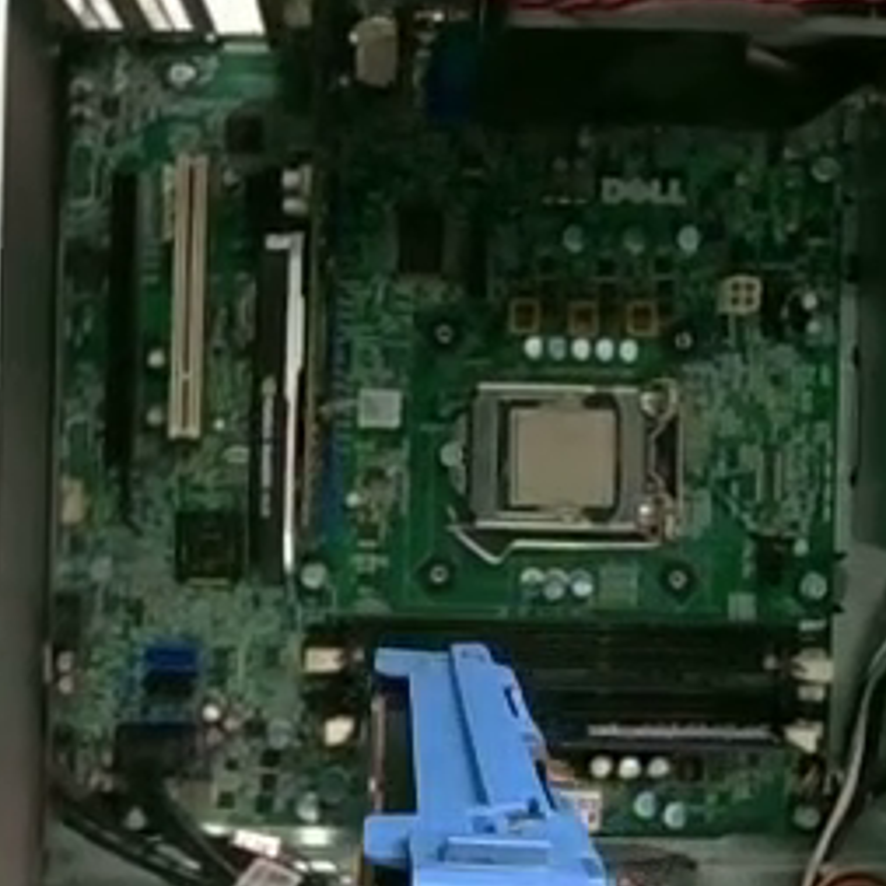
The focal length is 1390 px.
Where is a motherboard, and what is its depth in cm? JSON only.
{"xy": [418, 372], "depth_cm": 43.4}
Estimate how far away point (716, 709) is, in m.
0.431
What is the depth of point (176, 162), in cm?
42.1
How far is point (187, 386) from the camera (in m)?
0.422
